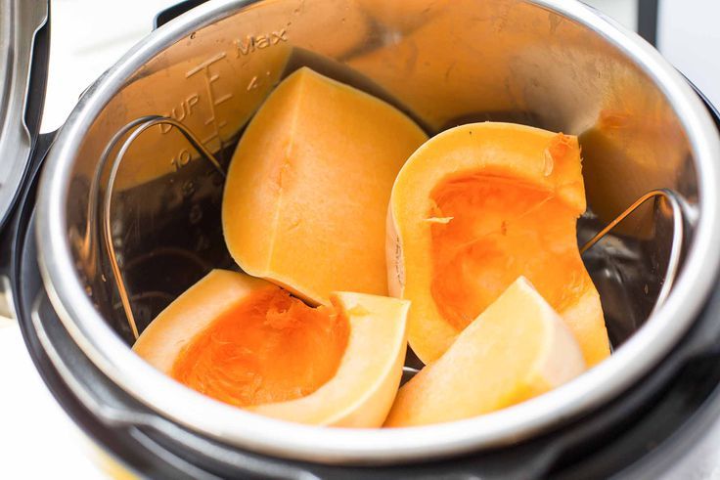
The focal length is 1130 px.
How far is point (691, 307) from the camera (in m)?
0.34
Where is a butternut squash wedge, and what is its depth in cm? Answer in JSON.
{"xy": [282, 350], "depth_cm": 42.9}
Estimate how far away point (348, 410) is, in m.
0.37
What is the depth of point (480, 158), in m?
0.43
